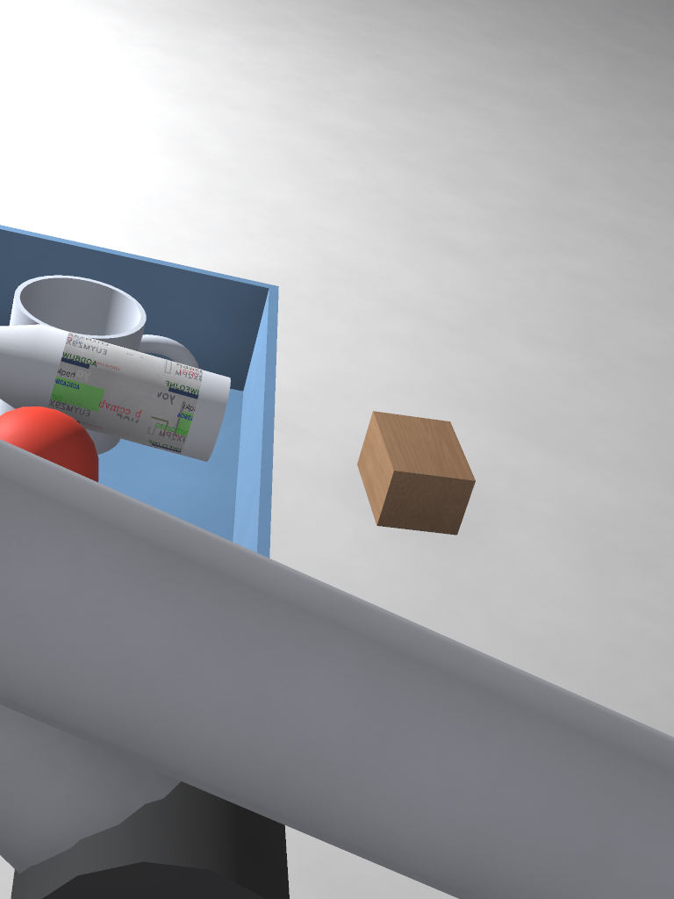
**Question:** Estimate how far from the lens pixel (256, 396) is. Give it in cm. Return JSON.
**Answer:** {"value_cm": 90.3}

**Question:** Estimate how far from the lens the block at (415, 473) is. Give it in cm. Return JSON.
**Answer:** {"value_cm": 90.4}

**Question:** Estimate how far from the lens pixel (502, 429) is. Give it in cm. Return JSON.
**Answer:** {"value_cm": 105.8}

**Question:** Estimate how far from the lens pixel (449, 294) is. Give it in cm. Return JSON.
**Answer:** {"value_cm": 122.7}

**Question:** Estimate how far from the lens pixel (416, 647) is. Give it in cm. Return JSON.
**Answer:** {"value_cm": 41.7}

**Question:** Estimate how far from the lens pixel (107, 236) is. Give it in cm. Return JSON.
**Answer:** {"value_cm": 116.3}

